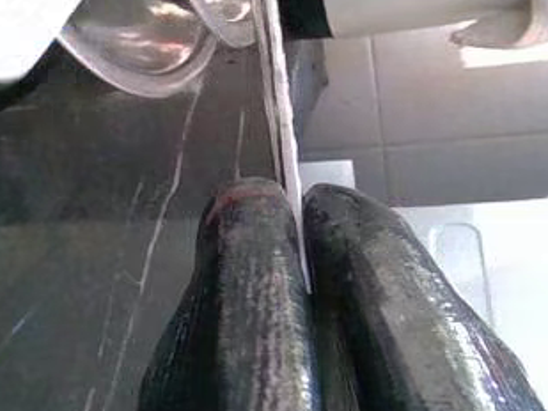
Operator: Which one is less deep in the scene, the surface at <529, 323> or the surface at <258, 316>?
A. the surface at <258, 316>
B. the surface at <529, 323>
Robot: A
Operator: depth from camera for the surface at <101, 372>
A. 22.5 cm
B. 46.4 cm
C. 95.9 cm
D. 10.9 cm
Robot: A
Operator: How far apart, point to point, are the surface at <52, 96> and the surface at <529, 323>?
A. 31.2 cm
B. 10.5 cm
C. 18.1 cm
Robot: A
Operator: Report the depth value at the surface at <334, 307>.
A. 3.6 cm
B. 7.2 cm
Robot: B
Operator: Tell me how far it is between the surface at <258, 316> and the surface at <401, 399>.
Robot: 1.4 cm.
